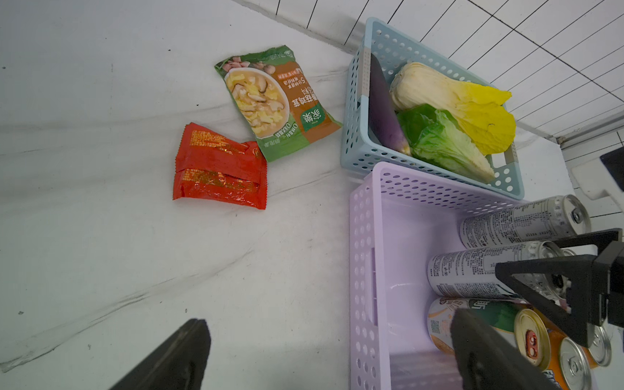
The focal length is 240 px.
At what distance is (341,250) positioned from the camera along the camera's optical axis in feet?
1.051

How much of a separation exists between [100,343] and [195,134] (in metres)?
0.196

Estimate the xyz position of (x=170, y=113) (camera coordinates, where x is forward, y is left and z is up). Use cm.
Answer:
(28.1, 16.4, 8.9)

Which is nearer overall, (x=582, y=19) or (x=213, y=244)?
(x=213, y=244)

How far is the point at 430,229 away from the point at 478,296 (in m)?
0.113

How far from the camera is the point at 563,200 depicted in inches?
11.30

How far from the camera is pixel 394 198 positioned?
0.365 meters

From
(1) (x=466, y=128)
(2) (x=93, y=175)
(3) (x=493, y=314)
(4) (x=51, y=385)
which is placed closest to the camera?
(4) (x=51, y=385)

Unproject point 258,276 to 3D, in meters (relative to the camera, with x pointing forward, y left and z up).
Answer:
(0.274, 0.060, -0.085)

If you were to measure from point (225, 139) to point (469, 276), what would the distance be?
0.329 meters

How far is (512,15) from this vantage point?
1.301 ft

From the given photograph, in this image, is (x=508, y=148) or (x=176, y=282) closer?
(x=176, y=282)

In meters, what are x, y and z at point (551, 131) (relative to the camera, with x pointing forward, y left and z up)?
(0.659, -0.653, 0.165)

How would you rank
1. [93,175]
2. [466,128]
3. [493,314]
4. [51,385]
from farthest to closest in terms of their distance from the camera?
[466,128], [493,314], [93,175], [51,385]

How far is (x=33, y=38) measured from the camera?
0.247 m

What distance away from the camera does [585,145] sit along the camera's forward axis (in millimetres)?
633

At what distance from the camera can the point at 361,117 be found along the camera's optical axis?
0.290 meters

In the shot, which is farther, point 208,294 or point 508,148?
point 508,148

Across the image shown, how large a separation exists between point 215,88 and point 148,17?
114mm

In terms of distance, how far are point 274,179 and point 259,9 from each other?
0.906 feet

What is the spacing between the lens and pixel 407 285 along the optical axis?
348 mm

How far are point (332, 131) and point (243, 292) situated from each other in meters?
0.226

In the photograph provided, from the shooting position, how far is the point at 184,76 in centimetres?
29.9
